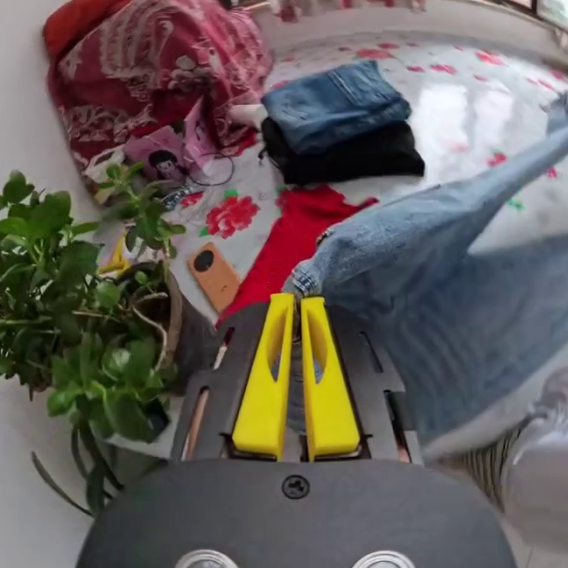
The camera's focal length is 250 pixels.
Tell me the depth offset from the spot at 342,401 to the spot at 161,406.
0.360 meters.
How far do you reckon the spot at 161,406 is from the spot at 203,407?
0.472 meters.
What's the depth to the spot at 203,407?
0.070 meters.
What's the camera depth reading for the spot at 258,146?
0.751 meters.
How far is it from the spot at 149,163 over to the spot at 375,433?
0.930 meters.
Where along the depth axis is the spot at 338,87, counting from the camera?
0.478 meters.
From this vantage point, how far off is the spot at 375,433?
0.059 meters.
